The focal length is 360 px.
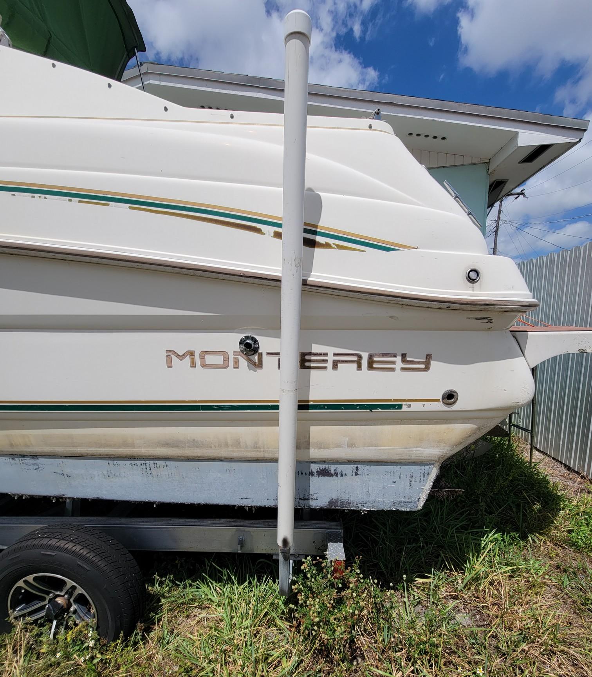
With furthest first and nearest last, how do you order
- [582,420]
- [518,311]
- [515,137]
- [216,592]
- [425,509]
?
[515,137], [582,420], [425,509], [216,592], [518,311]

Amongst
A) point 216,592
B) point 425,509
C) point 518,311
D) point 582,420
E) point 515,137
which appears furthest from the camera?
point 515,137

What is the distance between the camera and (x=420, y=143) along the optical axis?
5.02 meters

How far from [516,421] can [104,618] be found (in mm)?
5111

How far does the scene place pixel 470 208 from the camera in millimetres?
5500

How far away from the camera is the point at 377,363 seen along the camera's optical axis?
1.65m

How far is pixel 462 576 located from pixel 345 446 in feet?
4.35

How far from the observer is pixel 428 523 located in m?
2.63

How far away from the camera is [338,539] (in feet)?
6.10

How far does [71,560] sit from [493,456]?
3.53 meters

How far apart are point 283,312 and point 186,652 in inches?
69.1

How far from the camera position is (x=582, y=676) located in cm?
175

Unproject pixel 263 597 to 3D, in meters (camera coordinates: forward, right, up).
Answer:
(2.01, -0.18, -1.45)

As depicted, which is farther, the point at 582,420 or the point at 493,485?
the point at 582,420

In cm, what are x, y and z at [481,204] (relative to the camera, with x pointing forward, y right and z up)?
(531, 275, 199)

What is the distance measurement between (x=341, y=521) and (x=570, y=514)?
2.07 m

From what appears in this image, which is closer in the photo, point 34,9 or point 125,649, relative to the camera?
point 125,649

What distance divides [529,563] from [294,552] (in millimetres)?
1635

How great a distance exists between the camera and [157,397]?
1652 mm

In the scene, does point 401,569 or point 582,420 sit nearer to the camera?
point 401,569

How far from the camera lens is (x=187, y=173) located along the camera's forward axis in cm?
163

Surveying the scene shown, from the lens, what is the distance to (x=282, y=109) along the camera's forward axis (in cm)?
498

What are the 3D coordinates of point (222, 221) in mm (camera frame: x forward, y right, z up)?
(1572, -324, 512)
